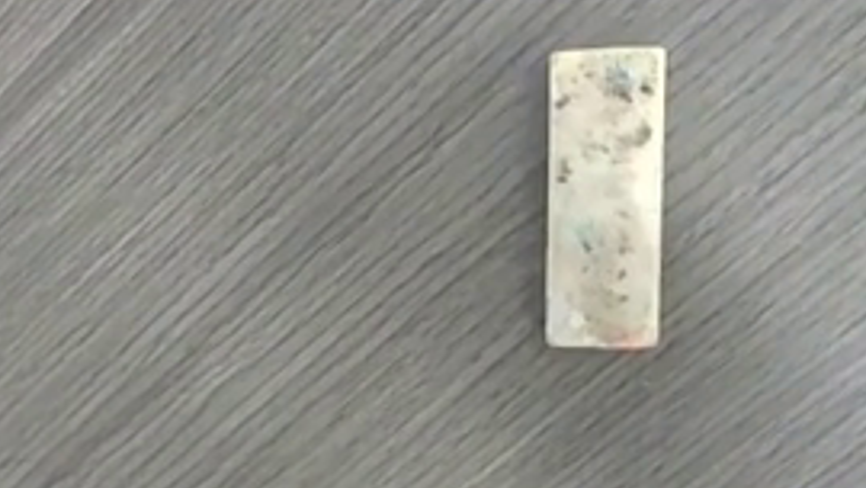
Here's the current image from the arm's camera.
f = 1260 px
is the beige eraser thinner than 0.8 centimetres across no
Give an estimate of the overall length of the beige eraser. Round it. Say it as you would aloud. five centimetres
